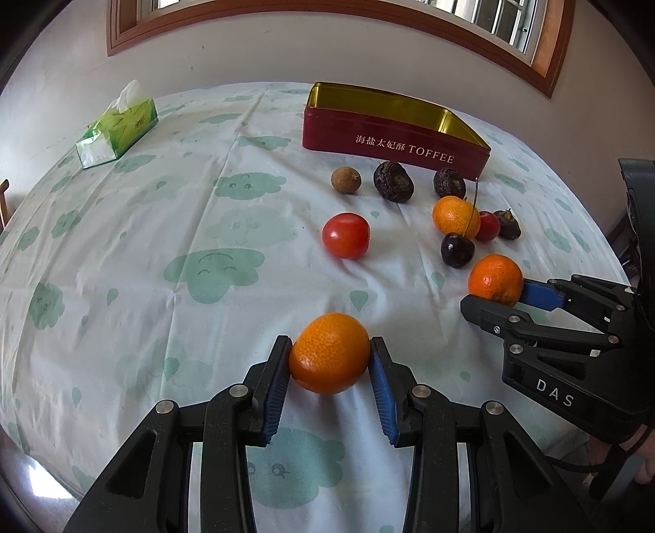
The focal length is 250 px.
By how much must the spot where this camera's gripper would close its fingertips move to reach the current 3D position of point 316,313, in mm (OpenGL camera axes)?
(-7, 14, -14)

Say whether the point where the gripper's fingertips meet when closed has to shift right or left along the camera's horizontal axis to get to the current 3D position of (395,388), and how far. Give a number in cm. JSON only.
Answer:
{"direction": "right", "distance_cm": 2.3}

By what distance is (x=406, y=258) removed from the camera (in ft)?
0.576

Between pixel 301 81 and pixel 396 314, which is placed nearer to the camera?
pixel 396 314

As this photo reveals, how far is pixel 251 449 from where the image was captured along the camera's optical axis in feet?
0.318

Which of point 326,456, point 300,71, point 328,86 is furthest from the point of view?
point 300,71

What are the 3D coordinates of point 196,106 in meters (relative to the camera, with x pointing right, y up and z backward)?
(-0.257, 0.330, -0.352)

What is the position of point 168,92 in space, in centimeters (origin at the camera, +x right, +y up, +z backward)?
(-50.4, 57.6, -50.2)

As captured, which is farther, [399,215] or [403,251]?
[399,215]

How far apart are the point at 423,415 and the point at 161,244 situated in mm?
195

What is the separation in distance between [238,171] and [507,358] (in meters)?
0.256

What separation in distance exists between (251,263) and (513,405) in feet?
0.660

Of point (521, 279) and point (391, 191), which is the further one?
point (391, 191)

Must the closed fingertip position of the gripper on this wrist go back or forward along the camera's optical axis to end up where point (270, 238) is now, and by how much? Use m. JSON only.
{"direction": "forward", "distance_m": 0.043}

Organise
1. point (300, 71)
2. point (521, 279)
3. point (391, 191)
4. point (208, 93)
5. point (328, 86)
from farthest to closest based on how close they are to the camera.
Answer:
1. point (300, 71)
2. point (208, 93)
3. point (328, 86)
4. point (391, 191)
5. point (521, 279)

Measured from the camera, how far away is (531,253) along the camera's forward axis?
20.8cm

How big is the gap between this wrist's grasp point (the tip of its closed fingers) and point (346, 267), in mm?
55

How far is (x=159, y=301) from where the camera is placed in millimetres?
134

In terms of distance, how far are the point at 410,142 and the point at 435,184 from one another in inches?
2.48

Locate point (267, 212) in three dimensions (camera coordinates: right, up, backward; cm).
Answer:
(-4.9, 5.0, -18.8)

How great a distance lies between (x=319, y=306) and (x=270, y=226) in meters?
0.075

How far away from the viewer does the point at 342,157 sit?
254 millimetres

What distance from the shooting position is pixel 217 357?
122 mm

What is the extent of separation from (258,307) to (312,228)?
0.073 metres

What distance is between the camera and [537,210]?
27.4cm

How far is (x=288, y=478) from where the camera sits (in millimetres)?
91

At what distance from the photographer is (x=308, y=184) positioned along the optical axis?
0.704 ft
